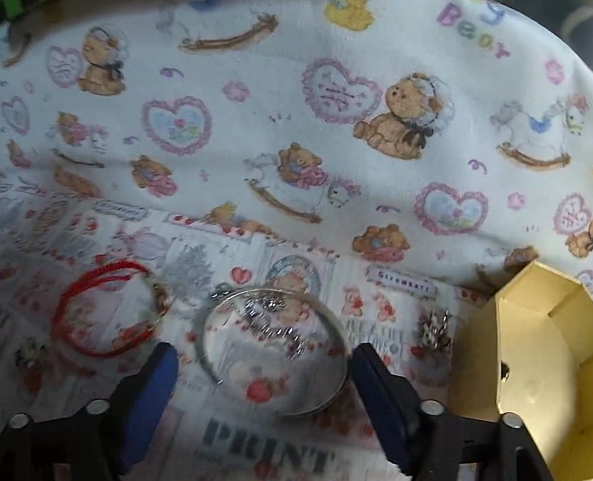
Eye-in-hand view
By what amount is the spot at <149, 263> deeper than the spot at <76, 319> (centimetres)? No need to be exact. Spell it out.
Answer:
Three centimetres.
By what amount is the spot at <414, 184> deeper than the spot at <359, 468> (centimetres)? No need to be exact. Spell it out.
Answer:
Three centimetres.
By what amount is the spot at <318, 135> deeper than the spot at <336, 36> (centimetres)? No need to be exact. Spell it out.
Answer:
Three centimetres.
Tell me the distance from the viewpoint to the spot at <502, 133>. Give it in centimetres. No need to be exact. Spell it out.
Answer:
Nine centimetres.
how far the spot at <149, 263> from the spot at <76, 319>
Give it in centimetres. No need to be exact. Spell it out.
Answer:
Five centimetres.
